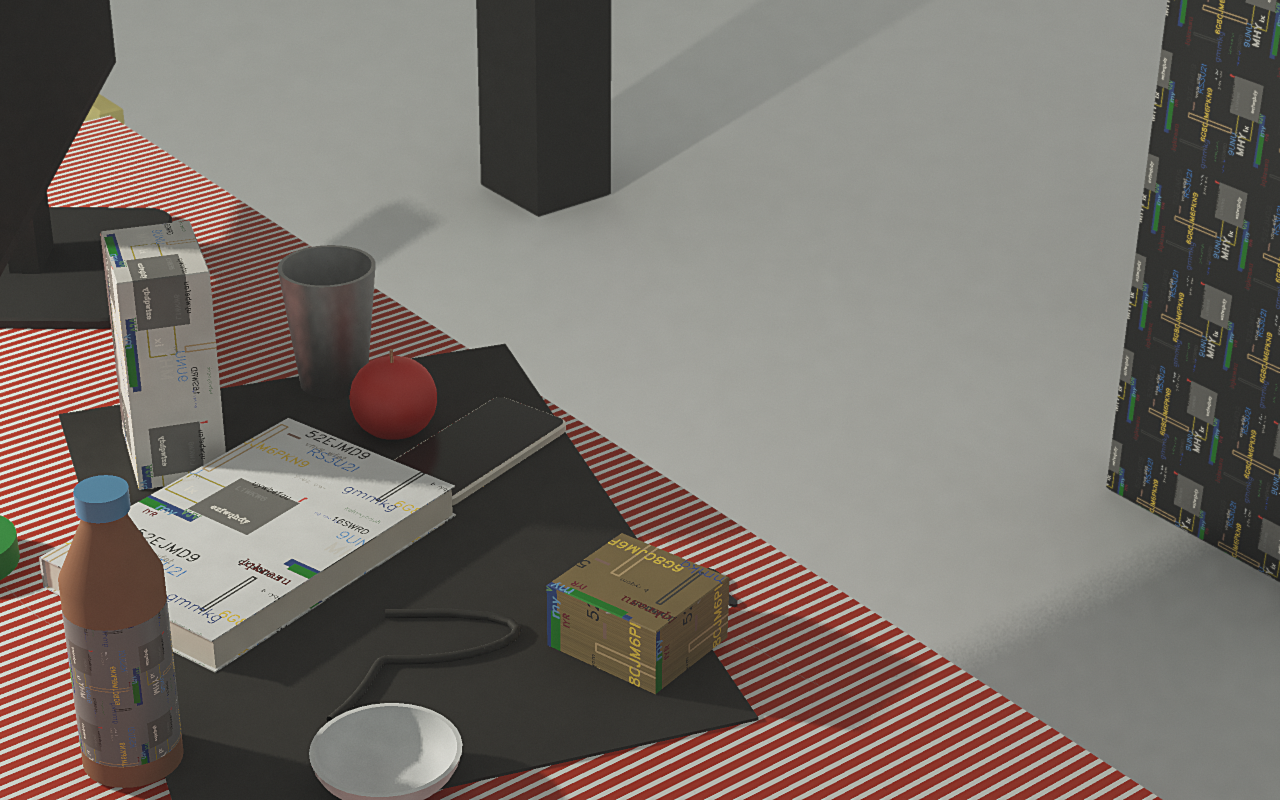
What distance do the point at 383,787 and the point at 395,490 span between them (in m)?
0.30

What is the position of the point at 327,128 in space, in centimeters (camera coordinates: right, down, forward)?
(-62.1, -54.0, 457.0)

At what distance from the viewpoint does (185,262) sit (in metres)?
1.58

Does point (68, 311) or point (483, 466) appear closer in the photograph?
point (483, 466)

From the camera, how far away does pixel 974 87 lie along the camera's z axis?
15.750 feet

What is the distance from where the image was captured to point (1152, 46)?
16.491ft

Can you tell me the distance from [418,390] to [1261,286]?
5.546 ft

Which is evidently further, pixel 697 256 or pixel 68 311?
pixel 697 256

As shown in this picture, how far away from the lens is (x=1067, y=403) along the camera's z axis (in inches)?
142.18

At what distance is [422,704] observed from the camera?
1.41 m

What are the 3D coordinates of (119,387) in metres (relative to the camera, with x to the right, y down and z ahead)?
(-0.378, -0.009, 1.668)

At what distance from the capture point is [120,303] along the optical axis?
1557mm

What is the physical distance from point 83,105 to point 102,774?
2.816ft

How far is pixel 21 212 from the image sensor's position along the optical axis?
5.964 feet

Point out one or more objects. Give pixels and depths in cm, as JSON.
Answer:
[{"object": "bowl", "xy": [386, 753], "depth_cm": 136.2}, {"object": "cup", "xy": [328, 315], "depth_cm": 170.6}]

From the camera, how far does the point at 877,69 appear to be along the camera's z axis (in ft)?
16.03

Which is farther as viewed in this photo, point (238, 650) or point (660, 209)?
point (660, 209)
